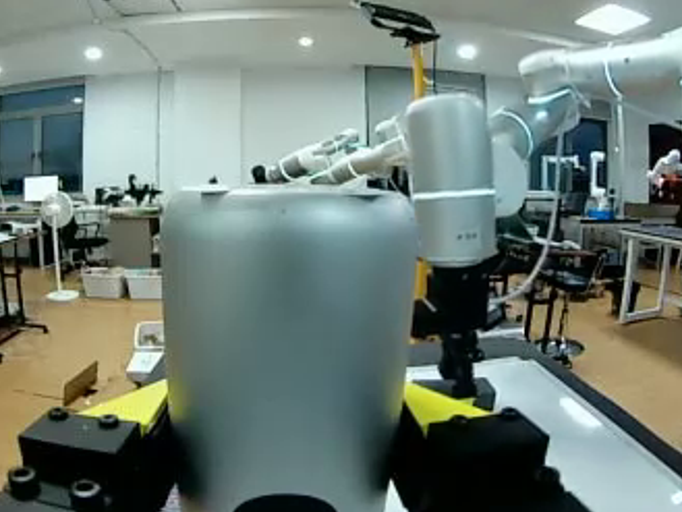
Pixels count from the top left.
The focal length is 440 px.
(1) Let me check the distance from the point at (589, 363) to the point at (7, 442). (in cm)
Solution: 315.3 cm.
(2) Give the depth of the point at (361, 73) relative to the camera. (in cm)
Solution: 494.9 cm.
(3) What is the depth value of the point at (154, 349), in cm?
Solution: 199.9 cm.
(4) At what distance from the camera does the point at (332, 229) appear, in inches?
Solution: 3.0 in.
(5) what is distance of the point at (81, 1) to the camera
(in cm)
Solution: 268.2 cm.
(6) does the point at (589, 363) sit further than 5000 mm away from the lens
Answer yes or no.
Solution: No.
